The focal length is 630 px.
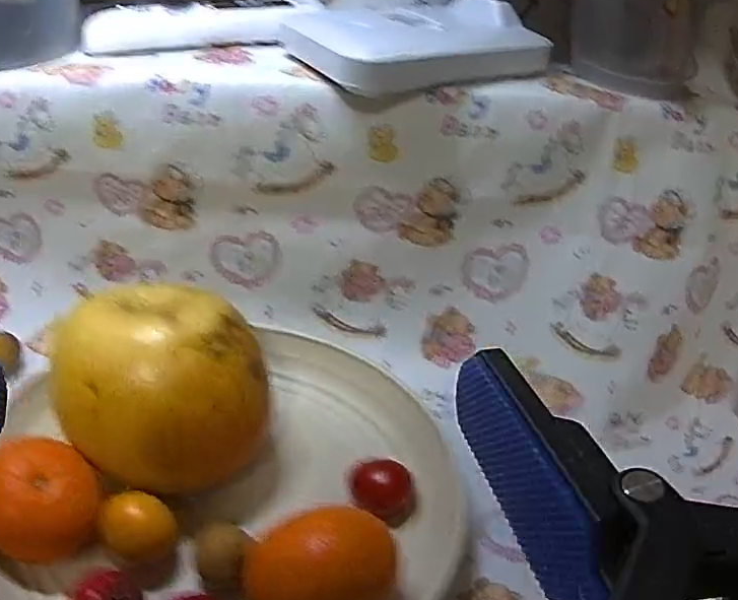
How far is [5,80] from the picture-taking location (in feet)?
0.851

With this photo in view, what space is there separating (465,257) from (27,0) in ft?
0.871

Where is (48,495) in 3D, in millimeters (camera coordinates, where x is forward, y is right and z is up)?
(191, -107, -74)

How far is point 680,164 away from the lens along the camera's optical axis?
304 mm

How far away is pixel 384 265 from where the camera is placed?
32.6 cm

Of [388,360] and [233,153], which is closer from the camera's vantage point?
[233,153]

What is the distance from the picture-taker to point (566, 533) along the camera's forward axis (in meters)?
0.080

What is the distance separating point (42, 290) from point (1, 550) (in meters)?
0.176

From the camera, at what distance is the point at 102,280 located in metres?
0.320

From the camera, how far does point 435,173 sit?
0.299 m

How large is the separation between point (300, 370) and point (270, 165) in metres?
0.101

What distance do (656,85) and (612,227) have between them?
3.17 inches

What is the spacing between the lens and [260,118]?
0.908ft

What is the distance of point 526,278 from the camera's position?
33.1 cm

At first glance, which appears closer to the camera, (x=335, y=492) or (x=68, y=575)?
(x=68, y=575)

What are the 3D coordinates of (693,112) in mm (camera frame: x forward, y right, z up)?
(300, 184, 91)

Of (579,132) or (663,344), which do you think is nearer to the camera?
(579,132)
